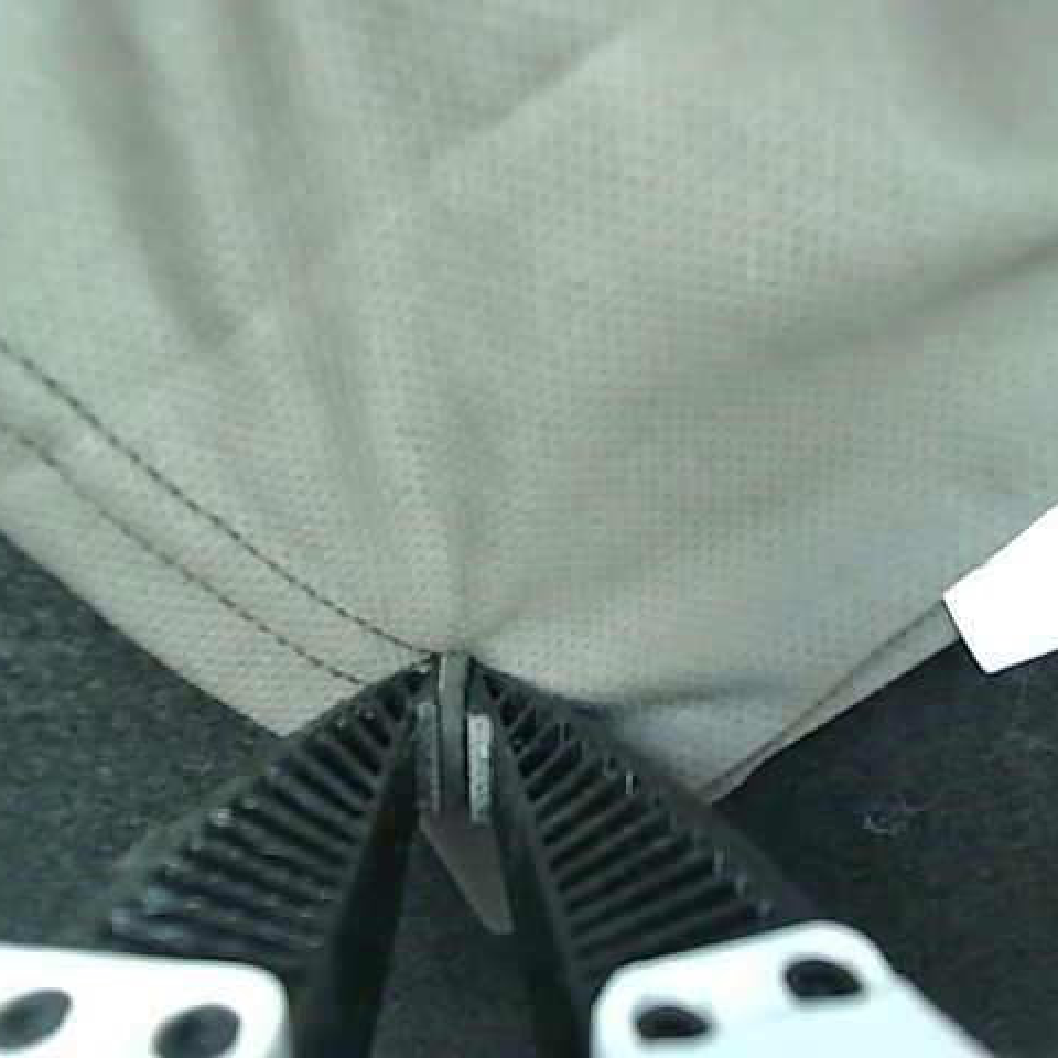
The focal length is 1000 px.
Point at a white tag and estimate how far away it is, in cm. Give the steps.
Location: (1034, 591)
Opposite edges: (1005, 546), (1053, 653)
Size in the image = √((1053 − 1005)² + (653 − 546)²) = 117 px
Physical size ≈ 1.6 cm
Distance from the camera = focal length × physical size ÷ size in the image = 1000 × 1.6 ÷ 117 = 13.7 cm
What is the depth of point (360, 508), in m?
0.14
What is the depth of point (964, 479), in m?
0.14
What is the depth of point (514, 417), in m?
0.14
